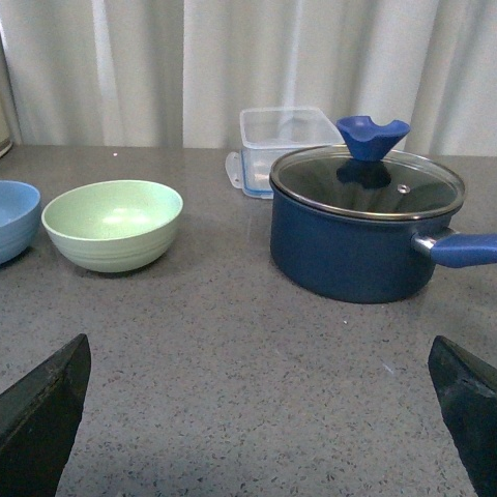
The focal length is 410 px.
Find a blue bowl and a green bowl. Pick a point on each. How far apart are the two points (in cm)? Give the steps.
Blue bowl: pixel (2, 233), depth ~ 37.2 cm
Green bowl: pixel (112, 227), depth ~ 45.5 cm
Difference in the image plane ~ 8.0 cm
Depth difference = 45.5 - 37.2 = 8.3 cm
Total distance = sqrt(difference in the image plane**2 + depth difference**2) = sqrt(8.0**2 + 8.3**2) = 11.5 cm
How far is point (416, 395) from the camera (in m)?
0.28
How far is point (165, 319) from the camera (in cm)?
34.2
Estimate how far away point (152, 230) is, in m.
0.36
